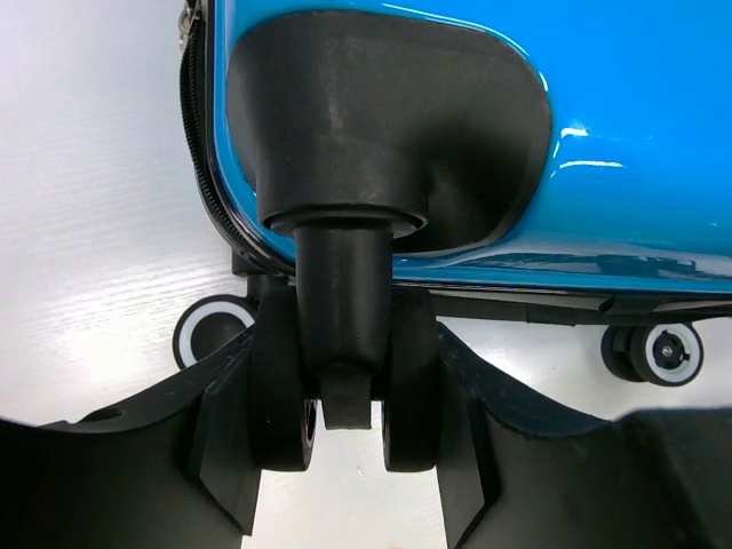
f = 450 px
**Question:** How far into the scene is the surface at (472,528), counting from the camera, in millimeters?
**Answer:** Close to 85mm.

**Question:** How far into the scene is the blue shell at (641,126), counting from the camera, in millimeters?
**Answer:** Close to 106mm.

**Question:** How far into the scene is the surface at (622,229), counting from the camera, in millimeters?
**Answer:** Close to 121mm.

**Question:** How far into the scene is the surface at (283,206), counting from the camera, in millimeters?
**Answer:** Close to 91mm.

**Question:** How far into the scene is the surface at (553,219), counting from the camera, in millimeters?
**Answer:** Close to 117mm.

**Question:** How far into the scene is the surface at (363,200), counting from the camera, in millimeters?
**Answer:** Close to 90mm.

